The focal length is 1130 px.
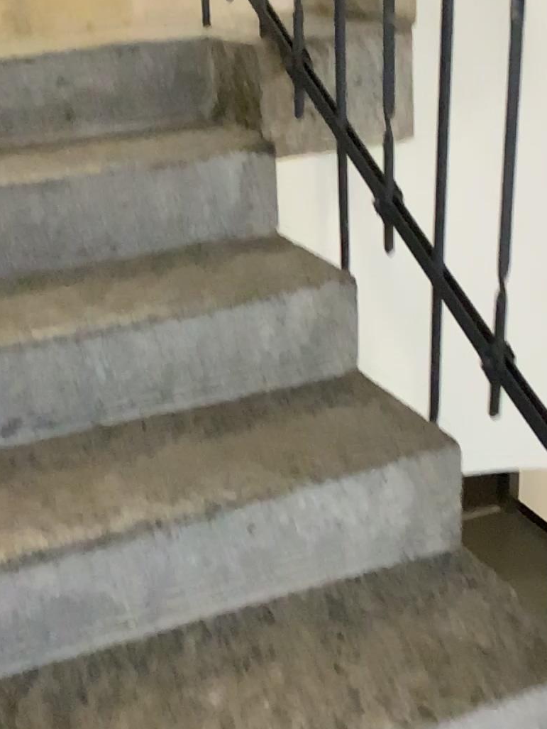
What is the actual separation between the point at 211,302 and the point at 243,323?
2.4 inches

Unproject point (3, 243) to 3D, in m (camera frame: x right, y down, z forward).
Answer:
(-0.42, -0.19, 1.76)

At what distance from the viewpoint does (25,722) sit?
1.25 meters

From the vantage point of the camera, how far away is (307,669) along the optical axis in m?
1.33

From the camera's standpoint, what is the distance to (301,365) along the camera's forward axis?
1.70 m

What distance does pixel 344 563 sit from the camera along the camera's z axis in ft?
4.78

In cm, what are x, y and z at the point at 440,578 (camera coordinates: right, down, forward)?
(22, 29, 149)

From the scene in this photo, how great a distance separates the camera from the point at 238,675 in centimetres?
132

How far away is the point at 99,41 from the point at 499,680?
140 centimetres

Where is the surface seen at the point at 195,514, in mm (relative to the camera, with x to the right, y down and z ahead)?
(-95, 184, 1377)

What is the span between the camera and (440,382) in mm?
2271

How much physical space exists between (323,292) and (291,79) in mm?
381

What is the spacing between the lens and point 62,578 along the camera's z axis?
1.31 m

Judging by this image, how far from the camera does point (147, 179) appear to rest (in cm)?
184

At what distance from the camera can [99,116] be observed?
2044 mm
